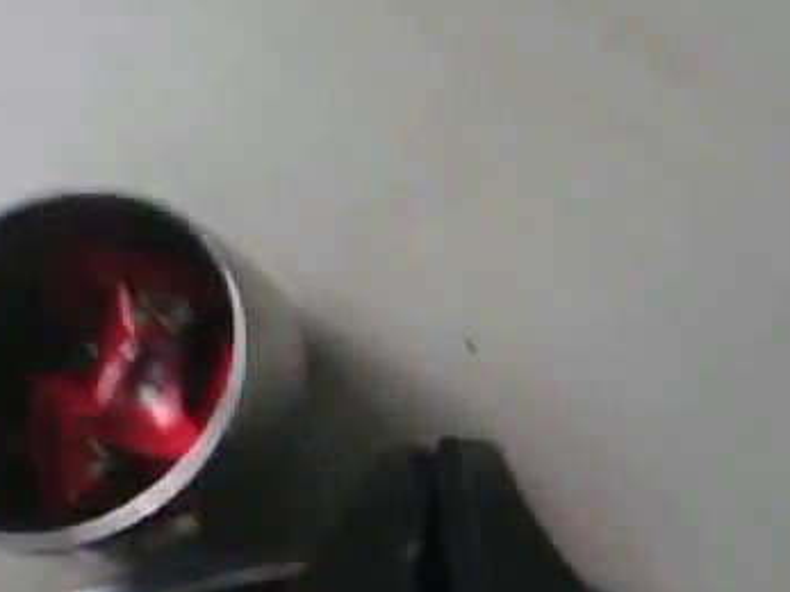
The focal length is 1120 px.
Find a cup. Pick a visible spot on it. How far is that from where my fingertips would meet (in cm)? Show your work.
Where the fingertips would meet: at (434, 522), depth ≈ 12.0 cm
Cup: at (260, 383), depth ≈ 20.4 cm
Forward = object depth − fingertip depth = 20.4 − 12.0 = 8.4 cm
Right of the fingertips ≈ -3.2 cm
Down from the fingertips ≈ -0.3 cm
Distance = √(forward² + right² + down²) = √(8.4² + (-3.2)² + (-0.3)²) = 9.0 cm
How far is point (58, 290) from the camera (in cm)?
23.3
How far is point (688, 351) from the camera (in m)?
0.27
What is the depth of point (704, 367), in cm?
26.8
